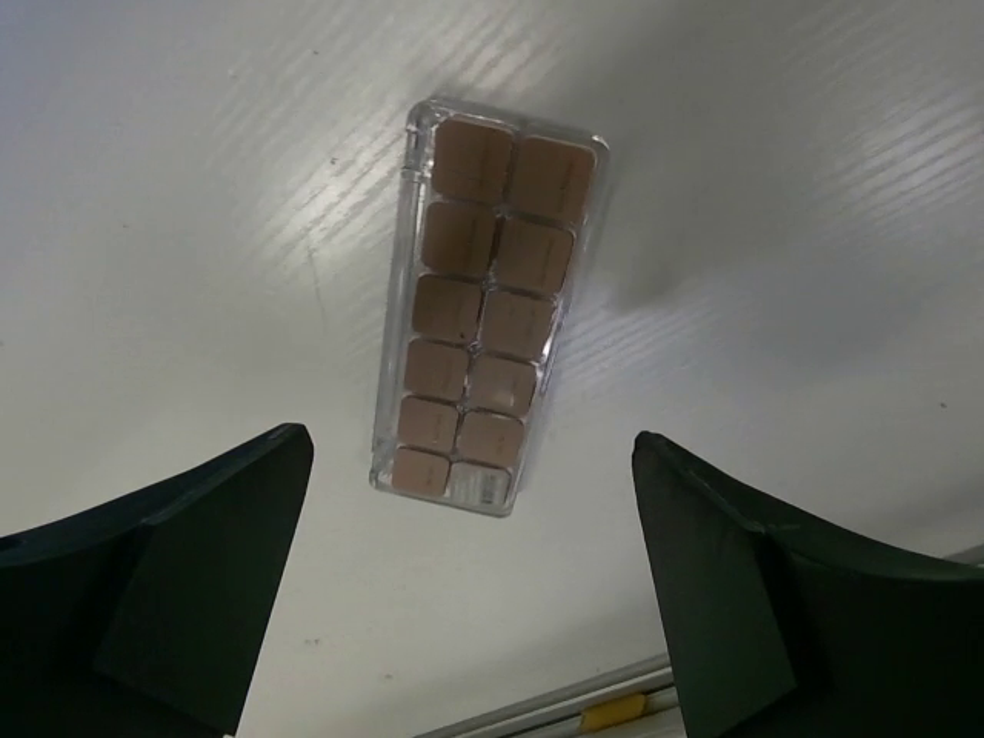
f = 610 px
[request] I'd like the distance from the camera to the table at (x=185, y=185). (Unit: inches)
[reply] 6.9 in
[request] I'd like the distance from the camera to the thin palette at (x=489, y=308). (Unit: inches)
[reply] 6.7 in
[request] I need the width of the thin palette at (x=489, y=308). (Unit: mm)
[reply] 51 mm
